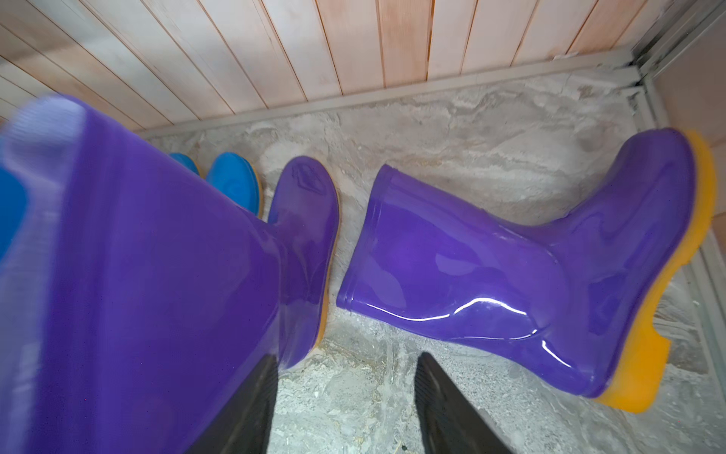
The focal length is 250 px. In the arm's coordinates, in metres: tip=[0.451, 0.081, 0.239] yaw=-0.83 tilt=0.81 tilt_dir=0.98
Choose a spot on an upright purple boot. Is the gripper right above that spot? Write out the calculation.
Upright purple boot: pixel (138, 275)
Spot straight below the gripper: (395, 332)
Offset right in the picture ≈ -0.085 m
Offset up in the picture ≈ 0.032 m
Picture right, in the arm's axes = (cos(yaw), sin(yaw)) = (cos(-0.83), sin(-0.83)) = (0.675, -0.738)
Picture up, in the arm's axes = (-sin(yaw), cos(yaw)) = (0.738, 0.675)
Move = offset right * picture right + offset up * picture up = -0.085 * (0.675, -0.738) + 0.032 * (0.738, 0.675) = (-0.034, 0.084) m
Target = tip + move = (0.451, 0.081) + (-0.034, 0.084) = (0.417, 0.165) m
Length of the move = sqrt((-0.034)^2 + 0.084^2) = 0.091 m
Lined up (within 0.02 m)? 0.091 >= 0.02, so no
